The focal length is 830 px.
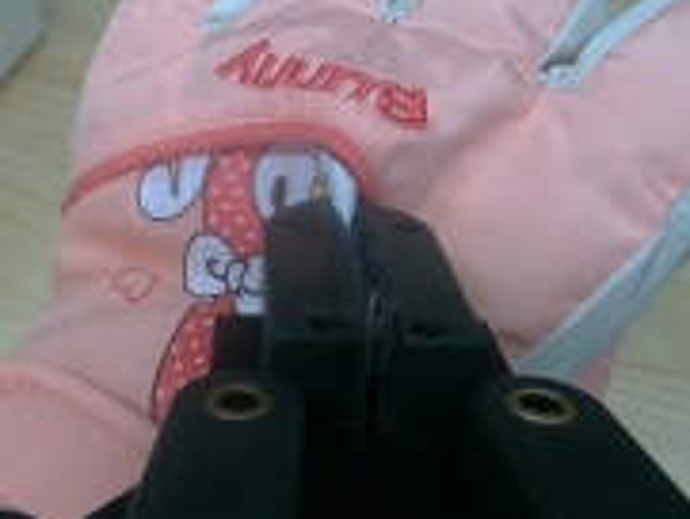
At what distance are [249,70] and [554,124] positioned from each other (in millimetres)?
50

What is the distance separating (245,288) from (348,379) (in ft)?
0.137

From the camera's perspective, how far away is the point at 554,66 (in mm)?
147

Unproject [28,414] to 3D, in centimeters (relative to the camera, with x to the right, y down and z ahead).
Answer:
(-4.0, 2.0, 10.2)

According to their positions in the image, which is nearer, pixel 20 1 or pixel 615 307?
pixel 615 307

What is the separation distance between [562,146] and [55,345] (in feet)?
0.268

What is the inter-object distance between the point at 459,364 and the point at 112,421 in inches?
1.85

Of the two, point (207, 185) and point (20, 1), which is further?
point (20, 1)

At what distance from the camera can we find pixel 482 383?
79 mm

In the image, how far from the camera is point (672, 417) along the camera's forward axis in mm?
293

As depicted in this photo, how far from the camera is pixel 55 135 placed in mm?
347

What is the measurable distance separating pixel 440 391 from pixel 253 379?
1.8cm

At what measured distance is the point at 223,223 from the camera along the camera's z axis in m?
0.125

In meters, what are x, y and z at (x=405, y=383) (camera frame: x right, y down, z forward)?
(0.005, 0.012, 0.079)

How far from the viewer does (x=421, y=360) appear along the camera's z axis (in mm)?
78

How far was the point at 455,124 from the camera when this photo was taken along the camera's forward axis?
13.2 centimetres

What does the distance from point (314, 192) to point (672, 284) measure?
0.784 feet

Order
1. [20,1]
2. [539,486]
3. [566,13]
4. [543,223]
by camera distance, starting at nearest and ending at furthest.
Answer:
[539,486], [543,223], [566,13], [20,1]

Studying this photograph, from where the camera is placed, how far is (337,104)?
0.429ft

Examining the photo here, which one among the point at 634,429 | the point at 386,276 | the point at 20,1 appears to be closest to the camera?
the point at 386,276

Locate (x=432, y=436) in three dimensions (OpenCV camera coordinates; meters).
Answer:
(0.008, 0.017, 0.081)

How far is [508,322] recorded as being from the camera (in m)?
0.123

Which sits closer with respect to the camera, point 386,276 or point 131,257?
point 386,276
